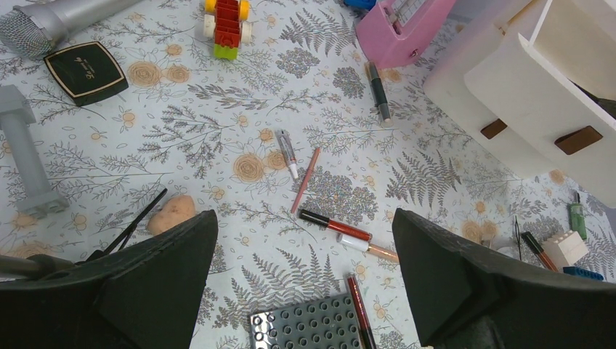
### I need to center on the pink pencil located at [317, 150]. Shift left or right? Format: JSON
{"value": "right"}

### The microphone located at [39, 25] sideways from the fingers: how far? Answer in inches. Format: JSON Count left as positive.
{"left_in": 11.5}

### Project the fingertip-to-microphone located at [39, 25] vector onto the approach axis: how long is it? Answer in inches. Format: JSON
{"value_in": 10.3}

